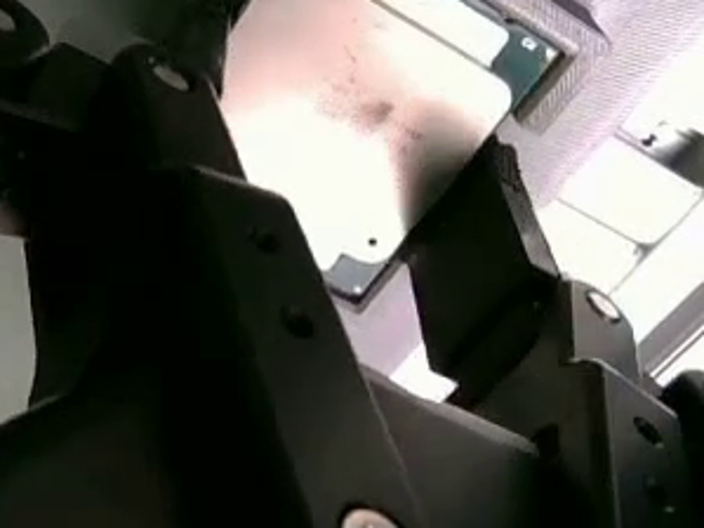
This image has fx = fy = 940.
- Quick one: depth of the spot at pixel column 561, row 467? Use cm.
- ~10.1 cm
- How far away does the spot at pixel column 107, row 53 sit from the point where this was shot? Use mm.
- ~146 mm
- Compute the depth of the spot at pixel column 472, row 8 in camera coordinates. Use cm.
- ~13.6 cm
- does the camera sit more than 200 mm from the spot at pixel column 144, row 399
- no
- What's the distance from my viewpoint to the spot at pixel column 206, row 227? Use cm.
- ~8.7 cm
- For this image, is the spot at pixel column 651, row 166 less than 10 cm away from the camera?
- no
